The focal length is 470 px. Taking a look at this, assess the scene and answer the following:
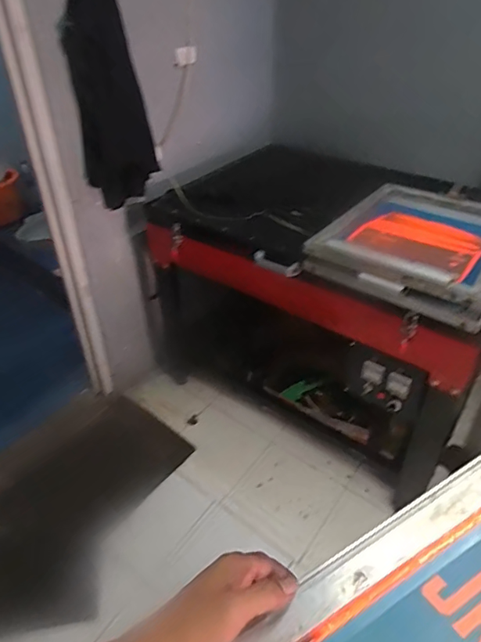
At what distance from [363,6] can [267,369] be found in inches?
53.15

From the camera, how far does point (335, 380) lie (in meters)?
1.763

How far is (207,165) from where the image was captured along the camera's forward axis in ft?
5.606

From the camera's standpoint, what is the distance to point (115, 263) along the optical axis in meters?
1.668

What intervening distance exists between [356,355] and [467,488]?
1.267m

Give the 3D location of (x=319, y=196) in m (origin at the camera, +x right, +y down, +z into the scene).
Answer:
(0.252, -0.397, 1.450)

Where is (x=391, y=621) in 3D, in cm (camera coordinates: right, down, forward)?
(12.8, 25.2, 42.1)

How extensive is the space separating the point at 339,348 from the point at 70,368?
1.028 meters

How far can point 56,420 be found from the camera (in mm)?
1775

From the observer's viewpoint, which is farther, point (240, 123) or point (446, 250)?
point (240, 123)

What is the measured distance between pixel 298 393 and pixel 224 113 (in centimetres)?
109.7

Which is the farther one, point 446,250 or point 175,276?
point 175,276

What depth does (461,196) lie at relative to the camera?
1312 mm

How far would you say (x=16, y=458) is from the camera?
62.67 inches

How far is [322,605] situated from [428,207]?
3.800ft

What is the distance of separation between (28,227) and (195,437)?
1.389m

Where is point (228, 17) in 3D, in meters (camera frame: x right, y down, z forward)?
(-0.041, -1.054, 1.526)

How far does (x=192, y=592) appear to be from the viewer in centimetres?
38.9

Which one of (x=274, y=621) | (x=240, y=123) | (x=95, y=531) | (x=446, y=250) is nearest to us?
(x=274, y=621)

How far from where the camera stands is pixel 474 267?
3.464 ft

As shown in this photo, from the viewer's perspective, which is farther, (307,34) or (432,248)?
(307,34)

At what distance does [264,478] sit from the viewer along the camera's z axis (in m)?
1.598

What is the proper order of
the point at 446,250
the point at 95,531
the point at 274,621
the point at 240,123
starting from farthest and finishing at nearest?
the point at 240,123 > the point at 95,531 > the point at 446,250 > the point at 274,621
